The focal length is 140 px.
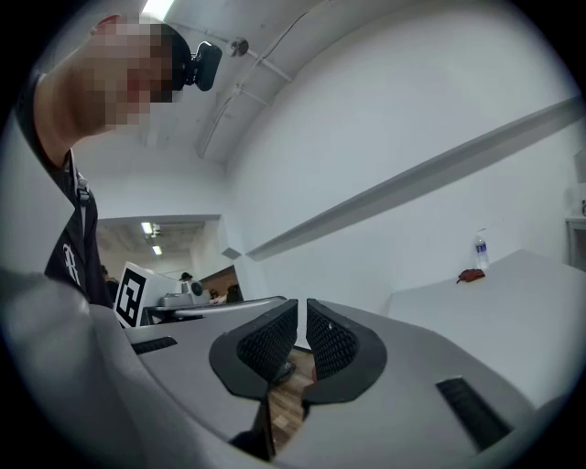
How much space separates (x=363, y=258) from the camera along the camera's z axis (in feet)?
2.880

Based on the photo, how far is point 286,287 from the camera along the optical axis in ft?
4.548

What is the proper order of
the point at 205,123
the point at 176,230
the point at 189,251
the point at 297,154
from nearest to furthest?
the point at 297,154, the point at 205,123, the point at 176,230, the point at 189,251

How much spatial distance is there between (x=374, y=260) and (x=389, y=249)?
0.394 ft

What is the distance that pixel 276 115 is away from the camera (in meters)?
1.147

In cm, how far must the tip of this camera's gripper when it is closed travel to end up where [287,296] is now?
141.9

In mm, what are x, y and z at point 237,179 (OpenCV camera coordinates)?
(-743, -680, 1660)

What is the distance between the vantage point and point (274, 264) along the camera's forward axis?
1.477m

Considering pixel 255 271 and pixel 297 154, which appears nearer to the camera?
pixel 297 154

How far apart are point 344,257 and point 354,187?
19.68 inches

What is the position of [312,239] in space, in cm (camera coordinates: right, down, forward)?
(14.8, 6.0, 113.9)

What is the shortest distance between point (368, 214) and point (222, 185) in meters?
1.908

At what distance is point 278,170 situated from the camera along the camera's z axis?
1153mm

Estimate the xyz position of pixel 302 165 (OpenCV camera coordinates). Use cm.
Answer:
(5.9, -50.8, 98.7)

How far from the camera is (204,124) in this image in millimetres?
1383

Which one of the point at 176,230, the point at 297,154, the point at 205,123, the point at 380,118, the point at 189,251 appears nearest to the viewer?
the point at 380,118

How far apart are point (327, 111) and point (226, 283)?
3031 mm

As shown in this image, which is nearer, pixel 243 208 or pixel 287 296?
pixel 287 296

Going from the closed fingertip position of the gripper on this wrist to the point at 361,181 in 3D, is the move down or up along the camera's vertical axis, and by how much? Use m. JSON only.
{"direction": "up", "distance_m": 0.343}

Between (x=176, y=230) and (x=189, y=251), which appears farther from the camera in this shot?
(x=189, y=251)

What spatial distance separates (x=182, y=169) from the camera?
1.465 meters

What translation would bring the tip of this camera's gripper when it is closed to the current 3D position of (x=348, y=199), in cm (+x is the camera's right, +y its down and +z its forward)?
(32.5, -25.0, 67.5)

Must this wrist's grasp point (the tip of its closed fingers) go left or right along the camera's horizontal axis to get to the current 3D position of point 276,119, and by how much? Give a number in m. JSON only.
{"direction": "left", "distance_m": 0.181}

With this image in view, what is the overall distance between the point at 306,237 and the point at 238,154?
147.3cm

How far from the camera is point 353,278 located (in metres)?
0.931

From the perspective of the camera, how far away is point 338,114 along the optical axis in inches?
29.89

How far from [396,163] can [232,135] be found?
74.89 inches
